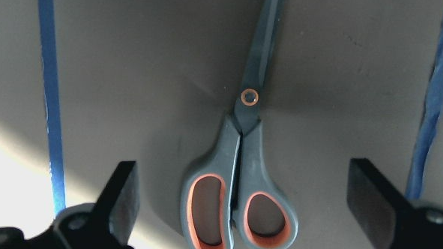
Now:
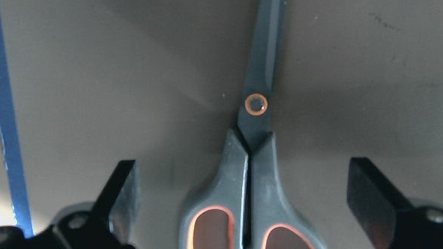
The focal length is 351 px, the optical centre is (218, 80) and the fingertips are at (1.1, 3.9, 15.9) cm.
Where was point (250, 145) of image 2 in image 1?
[242, 128]
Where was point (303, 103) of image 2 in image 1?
[287, 99]
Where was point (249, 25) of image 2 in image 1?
[249, 34]
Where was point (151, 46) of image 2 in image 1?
[171, 44]
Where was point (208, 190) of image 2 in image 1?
[206, 161]
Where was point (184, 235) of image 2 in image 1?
[185, 194]
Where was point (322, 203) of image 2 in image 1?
[295, 178]
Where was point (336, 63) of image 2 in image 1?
[315, 69]
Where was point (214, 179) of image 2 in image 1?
[212, 153]
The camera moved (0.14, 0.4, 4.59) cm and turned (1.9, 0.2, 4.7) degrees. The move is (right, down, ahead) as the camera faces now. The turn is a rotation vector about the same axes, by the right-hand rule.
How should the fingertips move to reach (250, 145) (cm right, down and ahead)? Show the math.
Same point in image 1: (242, 128)
Lens distortion: small
Without the rotation = (242, 128) rotated by (-1.9, -0.2, -4.7) degrees = (245, 138)
Parallax in y = 138 - 145 = -7 px, too small to triangulate
Estimated depth ≈ 16.8 cm
Right of the camera = (x - centre x) * depth / focal length = (250 - 218) * 16.8 / 351 = 1.5 cm
Down from the camera = (y - centre y) * depth / focal length = (145 - 80) * 16.8 / 351 = 3.1 cm
From the fingertips = (right, down, depth) - fingertips = (1.5, 3.1, 16.8) - (1.1, 3.9, 15.9) = (0.4, -0.8, 0.9) cm
Between the fingers? maybe
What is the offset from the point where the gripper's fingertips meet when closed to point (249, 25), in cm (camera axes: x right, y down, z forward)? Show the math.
Same point in image 1: (249, 34)
Lens distortion: small
Without the rotation = (249, 34) rotated by (-1.9, -0.2, -4.7) degrees = (244, 43)
Parallax in y = 43 - 25 = 18 px
Pixels from centre = 43 - 80 = -37 px
Depth = (focal length * move down - pixels from centre * move ahead) / parallax = (351 * 0.4 - (-37) * 4.59) / 18 = (140.4 - (-169.83)) / 18 = 310.23 / 18 = 17.2 cm
Right of the camera = (x - centre x) * depth / focal length = (249 - 218) * 17.2 / 351 = 1.5 cm
Down from the camera = (y - centre y) * depth / focal length = (25 - 80) * 17.2 / 351 = -2.7 cm
From the fingertips = (right, down, depth) - fingertips = (1.5, -2.7, 17.2) - (1.1, 3.9, 15.9) = (0.4, -6.6, 1.3) cm
Between the fingers? no
